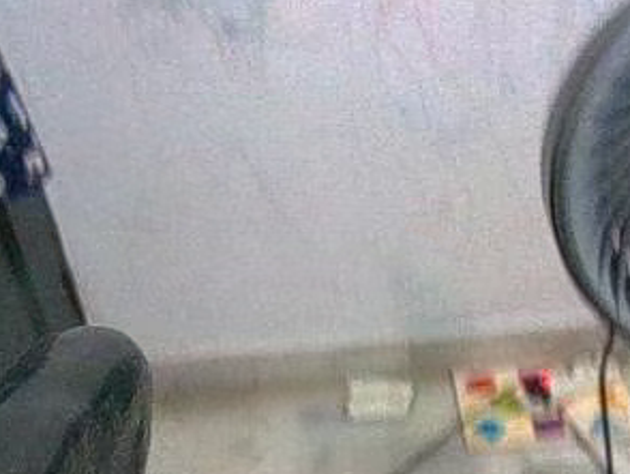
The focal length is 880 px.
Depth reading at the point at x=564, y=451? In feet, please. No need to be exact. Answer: About 4 ft from the camera.
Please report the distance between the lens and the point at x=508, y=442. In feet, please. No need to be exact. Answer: 4 ft from the camera.
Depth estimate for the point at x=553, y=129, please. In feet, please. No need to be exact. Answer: Roughly 2 ft.
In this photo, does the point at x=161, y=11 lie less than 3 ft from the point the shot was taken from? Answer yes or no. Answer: no
